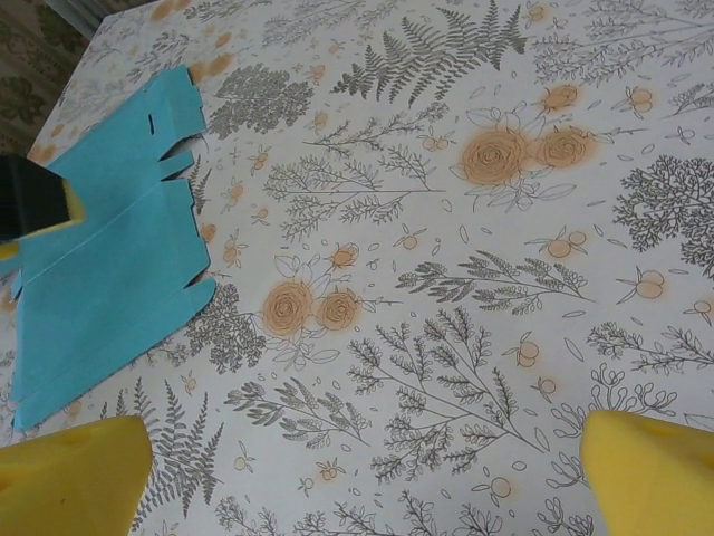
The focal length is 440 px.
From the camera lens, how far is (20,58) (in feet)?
2.09

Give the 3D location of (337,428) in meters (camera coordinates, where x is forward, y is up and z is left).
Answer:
(0.258, -0.095, 0.014)

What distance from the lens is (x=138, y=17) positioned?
60.4 centimetres

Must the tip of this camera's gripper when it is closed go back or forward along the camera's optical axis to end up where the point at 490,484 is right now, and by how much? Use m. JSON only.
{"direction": "forward", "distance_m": 0.121}

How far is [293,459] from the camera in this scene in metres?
0.26

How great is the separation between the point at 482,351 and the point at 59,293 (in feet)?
1.33

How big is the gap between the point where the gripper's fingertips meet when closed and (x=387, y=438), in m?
0.16

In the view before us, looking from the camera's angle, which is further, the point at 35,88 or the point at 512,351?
the point at 35,88

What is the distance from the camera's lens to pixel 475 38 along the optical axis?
32.9 centimetres

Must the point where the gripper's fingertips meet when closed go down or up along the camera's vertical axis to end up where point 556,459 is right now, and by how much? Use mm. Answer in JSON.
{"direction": "down", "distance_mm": 56}

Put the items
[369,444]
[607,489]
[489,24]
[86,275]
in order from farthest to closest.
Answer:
[86,275] → [489,24] → [369,444] → [607,489]

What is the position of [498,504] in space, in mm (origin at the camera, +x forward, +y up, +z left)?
(210, -115, -67)

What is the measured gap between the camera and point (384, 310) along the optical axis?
0.27 meters

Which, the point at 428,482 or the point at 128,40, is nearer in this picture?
the point at 428,482

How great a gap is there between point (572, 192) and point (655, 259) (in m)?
0.06

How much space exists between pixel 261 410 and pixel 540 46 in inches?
12.31

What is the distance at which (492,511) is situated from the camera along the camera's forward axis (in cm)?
20.9

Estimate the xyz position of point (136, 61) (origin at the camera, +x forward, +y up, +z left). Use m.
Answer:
(0.553, 0.264, 0.287)

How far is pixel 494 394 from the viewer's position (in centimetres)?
22.9

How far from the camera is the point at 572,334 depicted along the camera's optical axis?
224 mm

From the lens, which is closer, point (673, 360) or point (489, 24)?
point (673, 360)

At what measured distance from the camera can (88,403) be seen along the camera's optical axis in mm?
355

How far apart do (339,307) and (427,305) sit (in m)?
0.06

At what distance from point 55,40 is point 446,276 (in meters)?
0.76

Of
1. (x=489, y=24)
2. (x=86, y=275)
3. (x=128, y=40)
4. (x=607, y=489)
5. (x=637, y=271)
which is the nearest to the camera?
(x=607, y=489)

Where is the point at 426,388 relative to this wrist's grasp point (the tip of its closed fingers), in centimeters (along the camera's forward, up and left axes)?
(15.2, -3.2, -3.6)

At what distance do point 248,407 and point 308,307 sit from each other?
0.08 meters
